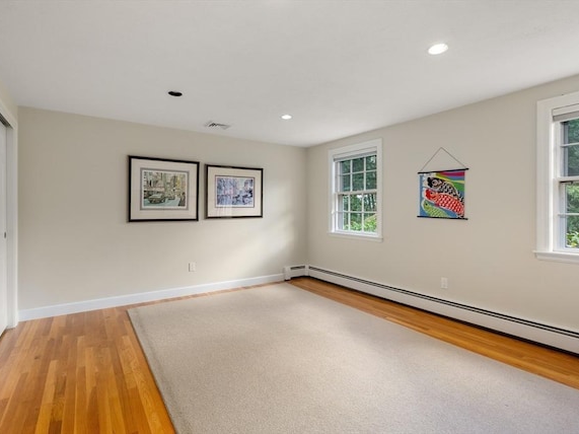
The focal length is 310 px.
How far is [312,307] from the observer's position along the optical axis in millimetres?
3963

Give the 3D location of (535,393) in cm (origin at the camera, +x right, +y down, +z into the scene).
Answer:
(165, 119, 217)

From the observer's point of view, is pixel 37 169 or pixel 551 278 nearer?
pixel 551 278

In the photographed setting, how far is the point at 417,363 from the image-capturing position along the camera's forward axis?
2561 millimetres

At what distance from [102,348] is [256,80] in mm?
2766

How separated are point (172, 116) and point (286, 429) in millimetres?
3460

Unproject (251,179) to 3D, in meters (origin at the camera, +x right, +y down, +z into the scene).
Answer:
(-0.62, -0.60, 5.08)

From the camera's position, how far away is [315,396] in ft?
6.83

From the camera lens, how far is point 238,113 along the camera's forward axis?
371 cm

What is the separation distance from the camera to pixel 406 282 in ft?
13.6

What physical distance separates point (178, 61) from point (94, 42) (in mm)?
568

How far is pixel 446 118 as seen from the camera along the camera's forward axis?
3.69 m

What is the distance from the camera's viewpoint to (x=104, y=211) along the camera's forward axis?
3862mm

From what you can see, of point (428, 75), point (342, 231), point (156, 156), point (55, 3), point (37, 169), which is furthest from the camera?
point (342, 231)

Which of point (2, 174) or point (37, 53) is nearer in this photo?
point (37, 53)

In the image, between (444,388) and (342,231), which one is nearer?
(444,388)

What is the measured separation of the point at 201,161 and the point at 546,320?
172 inches

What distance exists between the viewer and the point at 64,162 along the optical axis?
3.61m

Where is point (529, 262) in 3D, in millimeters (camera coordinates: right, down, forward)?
(2268, 427, 3062)

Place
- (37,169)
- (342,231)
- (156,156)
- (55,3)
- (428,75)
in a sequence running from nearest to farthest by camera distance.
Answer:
(55,3) → (428,75) → (37,169) → (156,156) → (342,231)

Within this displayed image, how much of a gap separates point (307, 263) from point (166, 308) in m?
2.76

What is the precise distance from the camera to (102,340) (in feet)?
9.60

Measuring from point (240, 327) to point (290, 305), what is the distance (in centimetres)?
91
